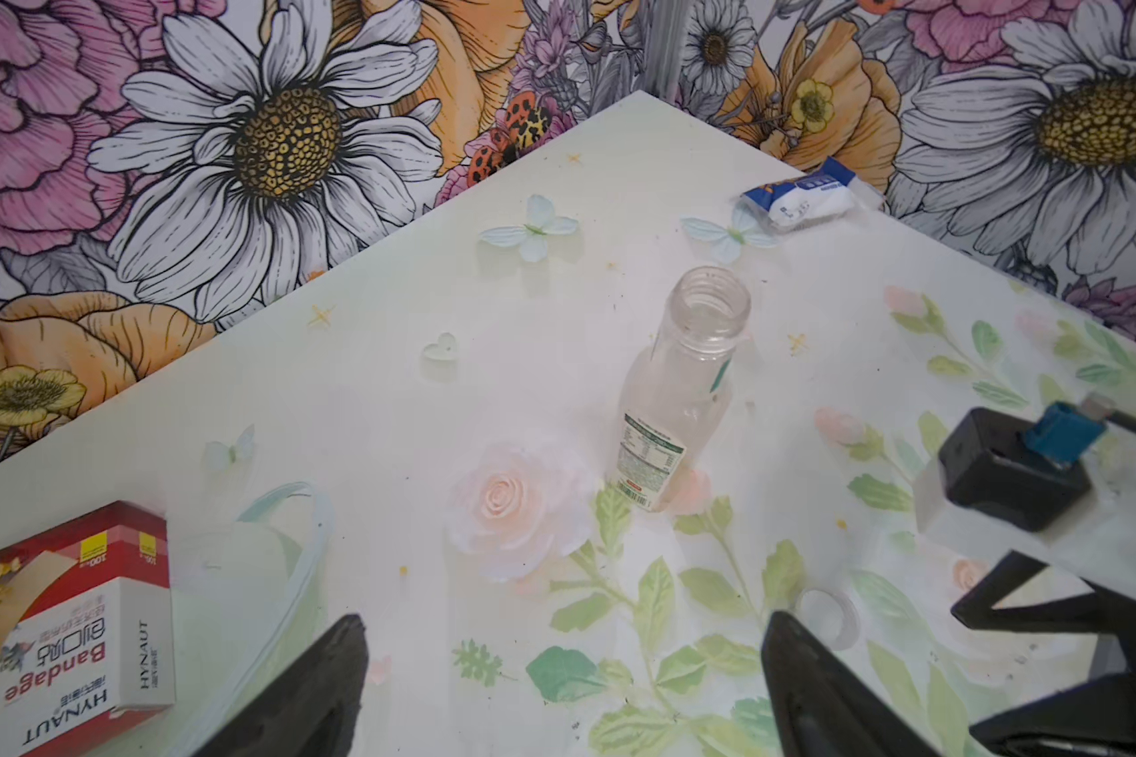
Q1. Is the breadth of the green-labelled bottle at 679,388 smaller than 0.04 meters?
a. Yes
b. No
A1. b

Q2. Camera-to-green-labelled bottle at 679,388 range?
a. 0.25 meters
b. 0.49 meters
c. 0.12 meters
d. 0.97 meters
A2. a

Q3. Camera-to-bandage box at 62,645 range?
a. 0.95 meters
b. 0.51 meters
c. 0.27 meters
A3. c

